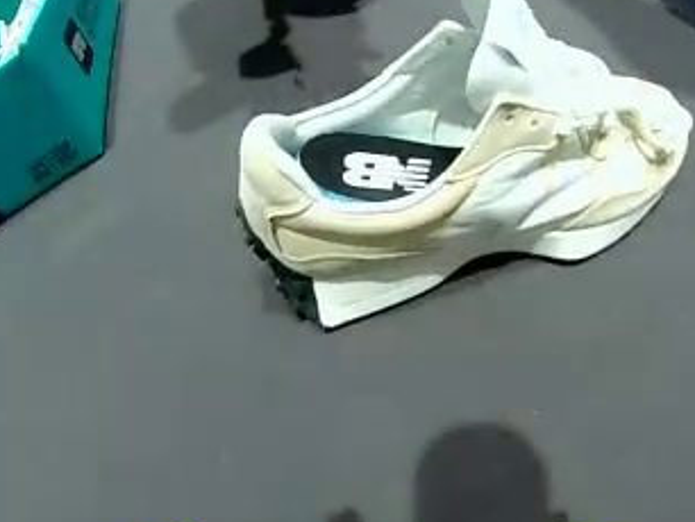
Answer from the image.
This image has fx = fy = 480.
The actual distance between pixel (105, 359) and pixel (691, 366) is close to 378 millimeters.
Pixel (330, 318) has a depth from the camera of 270 millimeters.
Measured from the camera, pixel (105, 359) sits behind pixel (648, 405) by 74 millimeters.
